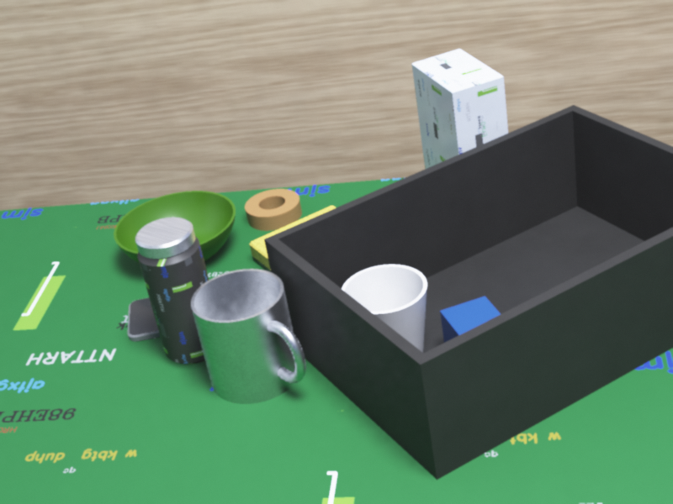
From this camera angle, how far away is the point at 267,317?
103.4cm

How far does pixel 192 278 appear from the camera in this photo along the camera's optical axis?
108.9 cm

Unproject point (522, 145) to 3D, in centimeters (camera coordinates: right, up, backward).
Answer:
(19.4, 11.1, -119.9)

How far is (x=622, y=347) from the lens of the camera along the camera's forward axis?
1008mm

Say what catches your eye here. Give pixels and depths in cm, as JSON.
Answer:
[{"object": "jar", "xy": [173, 284], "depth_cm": 108.3}]

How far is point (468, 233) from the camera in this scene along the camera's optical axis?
47.54 inches

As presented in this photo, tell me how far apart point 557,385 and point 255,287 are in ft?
0.992

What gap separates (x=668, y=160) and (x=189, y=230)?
18.32 inches

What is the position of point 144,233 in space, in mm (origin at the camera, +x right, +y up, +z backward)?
(-182, 18, -1090)

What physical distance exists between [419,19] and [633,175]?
0.574 meters

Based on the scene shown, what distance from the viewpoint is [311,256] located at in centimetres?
111.1

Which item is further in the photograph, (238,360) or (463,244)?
(463,244)

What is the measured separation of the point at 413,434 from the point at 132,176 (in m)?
1.010

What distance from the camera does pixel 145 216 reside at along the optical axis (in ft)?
4.424

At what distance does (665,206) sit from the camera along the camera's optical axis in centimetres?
114.6

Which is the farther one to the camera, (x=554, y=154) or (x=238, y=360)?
(x=554, y=154)

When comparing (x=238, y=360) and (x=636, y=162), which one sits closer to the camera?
(x=238, y=360)

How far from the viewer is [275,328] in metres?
1.028
